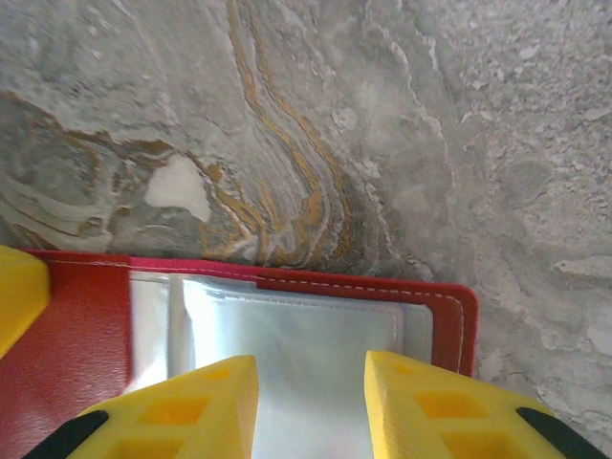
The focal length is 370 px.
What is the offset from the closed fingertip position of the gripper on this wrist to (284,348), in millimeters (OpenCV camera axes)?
(-8, -1, 16)

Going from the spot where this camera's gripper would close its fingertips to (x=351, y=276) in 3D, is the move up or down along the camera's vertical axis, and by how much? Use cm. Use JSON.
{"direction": "up", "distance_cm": 2.2}

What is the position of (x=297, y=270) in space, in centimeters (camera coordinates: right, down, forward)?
(-0.3, 1.2, 11.0)

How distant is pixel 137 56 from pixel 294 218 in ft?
0.22

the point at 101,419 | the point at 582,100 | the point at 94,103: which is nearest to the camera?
the point at 101,419

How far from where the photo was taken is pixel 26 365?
129mm

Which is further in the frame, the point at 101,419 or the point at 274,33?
the point at 274,33

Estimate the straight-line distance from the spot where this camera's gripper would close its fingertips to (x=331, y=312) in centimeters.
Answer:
1.9

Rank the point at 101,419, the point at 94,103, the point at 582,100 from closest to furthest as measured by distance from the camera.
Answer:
the point at 101,419, the point at 582,100, the point at 94,103

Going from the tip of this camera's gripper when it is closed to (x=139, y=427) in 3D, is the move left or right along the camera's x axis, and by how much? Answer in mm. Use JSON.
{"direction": "left", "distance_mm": 29}

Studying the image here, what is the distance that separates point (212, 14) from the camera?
0.10 meters

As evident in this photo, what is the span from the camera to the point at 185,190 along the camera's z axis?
0.11 m

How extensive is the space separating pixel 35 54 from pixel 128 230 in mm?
62

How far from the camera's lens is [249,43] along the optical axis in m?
0.10

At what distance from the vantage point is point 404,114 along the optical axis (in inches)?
3.96

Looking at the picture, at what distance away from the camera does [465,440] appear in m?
0.06

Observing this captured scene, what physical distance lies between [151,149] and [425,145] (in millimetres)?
80

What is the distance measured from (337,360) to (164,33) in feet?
0.35

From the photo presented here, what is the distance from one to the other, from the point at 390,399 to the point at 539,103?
82mm

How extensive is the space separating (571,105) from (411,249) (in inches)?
2.12

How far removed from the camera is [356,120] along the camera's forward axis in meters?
0.10

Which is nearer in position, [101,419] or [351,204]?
[101,419]

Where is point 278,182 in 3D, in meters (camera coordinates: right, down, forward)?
(-0.008, -0.014, 0.108)

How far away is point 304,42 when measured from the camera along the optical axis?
10.2 centimetres

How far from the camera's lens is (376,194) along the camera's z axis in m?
0.10

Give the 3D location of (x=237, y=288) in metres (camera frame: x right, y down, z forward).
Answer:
(-0.021, 0.017, 0.111)

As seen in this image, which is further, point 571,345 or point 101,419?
point 571,345
